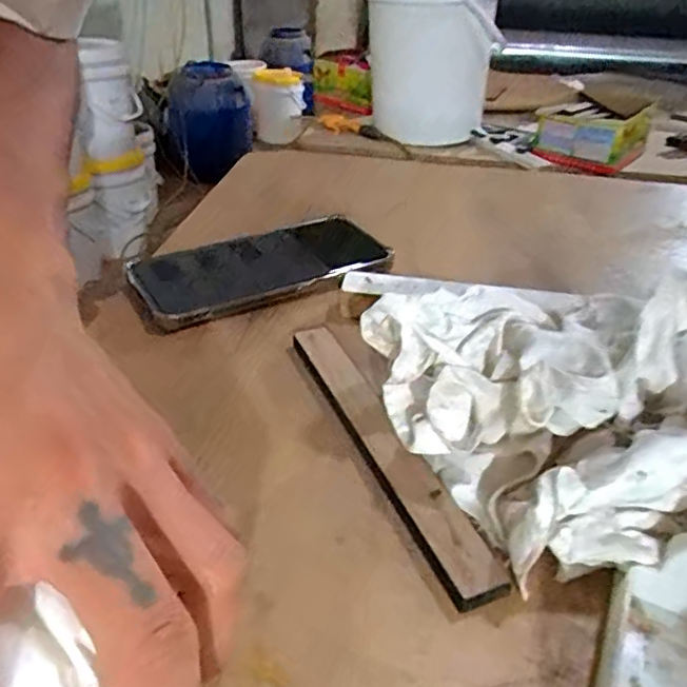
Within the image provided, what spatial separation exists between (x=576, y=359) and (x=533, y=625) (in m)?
0.097

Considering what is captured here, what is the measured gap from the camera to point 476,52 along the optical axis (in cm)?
136.0

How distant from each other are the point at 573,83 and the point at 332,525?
7.535 ft

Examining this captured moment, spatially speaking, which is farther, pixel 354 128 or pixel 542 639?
pixel 354 128

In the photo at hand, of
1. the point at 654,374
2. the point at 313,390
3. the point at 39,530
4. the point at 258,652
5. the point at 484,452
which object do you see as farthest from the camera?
the point at 313,390

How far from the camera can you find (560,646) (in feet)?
0.680

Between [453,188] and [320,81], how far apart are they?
1.409 metres

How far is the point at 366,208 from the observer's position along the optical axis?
23.16 inches

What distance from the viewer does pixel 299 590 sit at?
22.2 cm

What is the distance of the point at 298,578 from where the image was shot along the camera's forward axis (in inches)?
8.91

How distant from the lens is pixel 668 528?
22.4cm

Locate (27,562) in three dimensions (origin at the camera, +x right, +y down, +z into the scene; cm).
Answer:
(-7.2, 5.0, 14.1)

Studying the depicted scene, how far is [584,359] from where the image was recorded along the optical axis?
0.760ft

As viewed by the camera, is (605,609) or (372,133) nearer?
(605,609)

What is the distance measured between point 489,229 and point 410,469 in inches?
12.62

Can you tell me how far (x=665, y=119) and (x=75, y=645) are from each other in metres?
1.965

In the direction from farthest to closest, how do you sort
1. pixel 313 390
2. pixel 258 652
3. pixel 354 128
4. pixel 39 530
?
pixel 354 128 → pixel 313 390 → pixel 258 652 → pixel 39 530

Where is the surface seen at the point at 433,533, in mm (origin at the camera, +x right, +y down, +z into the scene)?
(34, 72, 233)

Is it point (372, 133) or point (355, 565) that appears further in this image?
point (372, 133)

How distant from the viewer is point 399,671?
201 mm

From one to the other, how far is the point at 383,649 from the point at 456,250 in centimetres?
39.7

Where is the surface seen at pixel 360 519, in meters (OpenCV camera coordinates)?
(0.007, 0.071, 0.249)

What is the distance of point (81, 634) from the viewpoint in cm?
14.8
